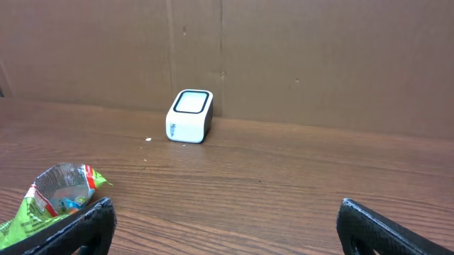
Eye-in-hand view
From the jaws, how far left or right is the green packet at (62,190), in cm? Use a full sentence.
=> The lateral move that lines the hand up with the green packet at (62,190) is 22.1 centimeters left.
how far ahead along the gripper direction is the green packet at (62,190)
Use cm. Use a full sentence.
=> The along-axis distance from the fingertips to the green packet at (62,190) works out to 17.0 centimeters.
